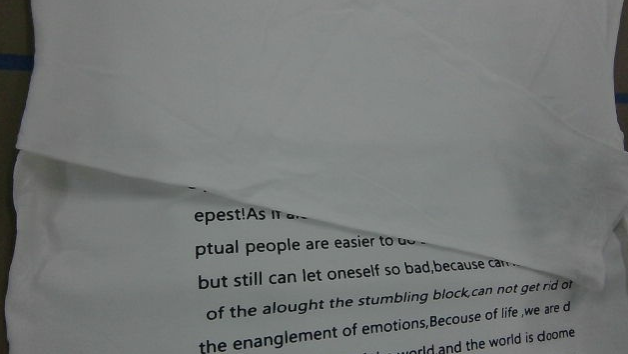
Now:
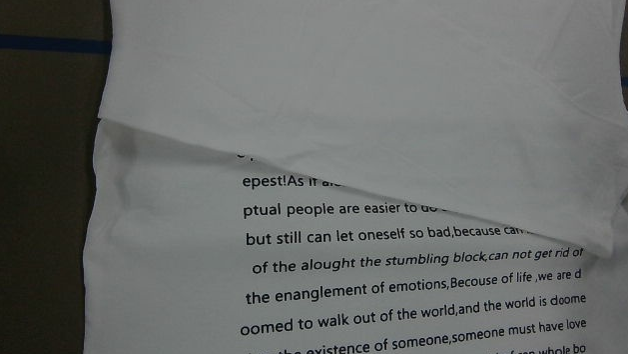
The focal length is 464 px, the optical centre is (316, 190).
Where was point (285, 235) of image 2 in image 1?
[243, 277]
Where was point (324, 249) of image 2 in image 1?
[289, 290]
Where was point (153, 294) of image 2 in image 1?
[89, 349]
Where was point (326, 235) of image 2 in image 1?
[291, 275]
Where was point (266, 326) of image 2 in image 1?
out of view
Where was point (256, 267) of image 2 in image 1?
[210, 313]
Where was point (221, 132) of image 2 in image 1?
[169, 160]
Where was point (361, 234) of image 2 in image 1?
[331, 273]
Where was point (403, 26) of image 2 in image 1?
[379, 37]
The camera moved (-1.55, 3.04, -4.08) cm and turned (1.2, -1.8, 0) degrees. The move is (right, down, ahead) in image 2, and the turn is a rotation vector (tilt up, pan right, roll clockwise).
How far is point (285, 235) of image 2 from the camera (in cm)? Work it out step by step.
Match in image 1: (243, 277)
Lens distortion: small
With the camera's turn undone = (243, 277) rotated by (-1.2, 1.8, 0) degrees = (258, 287)
Shift in y = 287 - 235 = 52 px
Pixels from centre = 287 - 190 = 97 px
Depth = (focal length × move down - pixels from centre × move ahead) / shift = (464 × 3.04 - 97 × (-4.08)) / 52 = (1410.56 - (-395.76)) / 52 = 1806.32 / 52 = 34.7 cm
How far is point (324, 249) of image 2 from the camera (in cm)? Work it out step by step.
Match in image 1: (289, 290)
Lens distortion: small
With the camera's turn undone = (289, 290) rotated by (-1.2, 1.8, 0) degrees = (304, 300)
Shift in y = 300 - 249 = 51 px
Pixels from centre = 300 - 190 = 110 px
Depth = (focal length × move down - pixels from centre × move ahead) / shift = (464 × 3.04 - 110 × (-4.08)) / 51 = (1410.56 - (-448.8)) / 51 = 1859.36 / 51 = 36.5 cm
